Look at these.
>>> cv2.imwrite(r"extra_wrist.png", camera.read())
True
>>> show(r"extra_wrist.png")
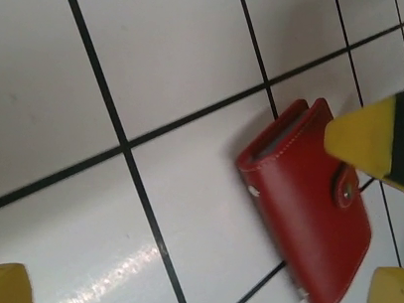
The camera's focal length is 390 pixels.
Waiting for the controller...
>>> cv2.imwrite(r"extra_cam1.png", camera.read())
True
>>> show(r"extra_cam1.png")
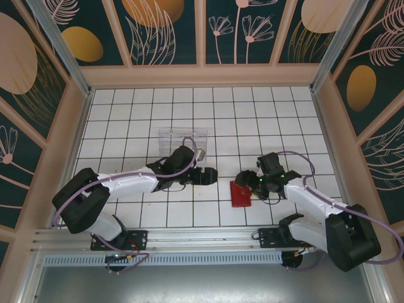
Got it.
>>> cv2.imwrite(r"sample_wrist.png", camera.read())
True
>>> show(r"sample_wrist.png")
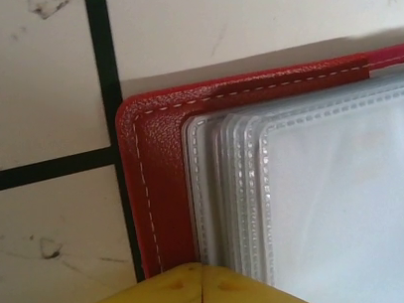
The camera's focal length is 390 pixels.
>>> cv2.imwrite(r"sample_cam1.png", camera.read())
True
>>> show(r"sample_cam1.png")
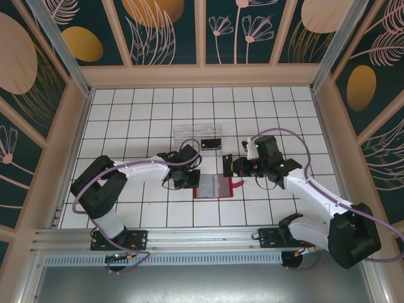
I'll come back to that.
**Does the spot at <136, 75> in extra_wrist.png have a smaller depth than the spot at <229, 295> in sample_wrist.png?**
No

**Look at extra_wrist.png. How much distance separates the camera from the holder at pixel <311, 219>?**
21.4 cm

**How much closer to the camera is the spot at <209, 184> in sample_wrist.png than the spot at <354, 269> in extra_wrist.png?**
15.9 cm

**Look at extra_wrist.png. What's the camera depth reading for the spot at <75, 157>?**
15.2 cm

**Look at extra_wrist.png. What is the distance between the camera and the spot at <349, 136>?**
17.8 cm

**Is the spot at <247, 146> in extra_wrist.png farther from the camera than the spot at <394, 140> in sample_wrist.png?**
Yes

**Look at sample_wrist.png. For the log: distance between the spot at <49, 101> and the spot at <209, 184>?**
3.6 cm

